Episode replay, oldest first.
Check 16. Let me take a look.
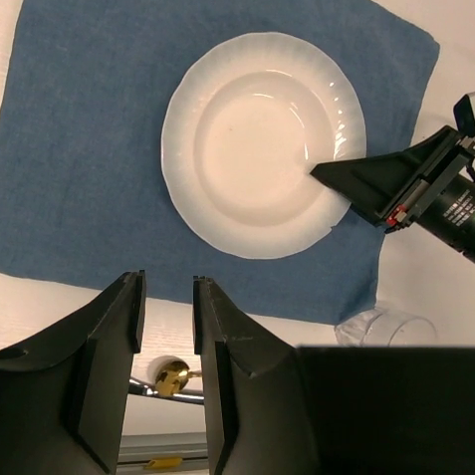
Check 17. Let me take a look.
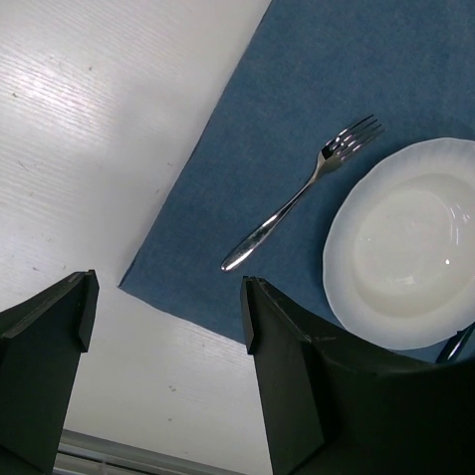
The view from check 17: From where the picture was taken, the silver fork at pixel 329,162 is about 35.9 cm away.
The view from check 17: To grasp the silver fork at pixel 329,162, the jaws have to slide right.
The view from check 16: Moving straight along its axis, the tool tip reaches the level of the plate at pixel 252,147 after 24.6 cm.
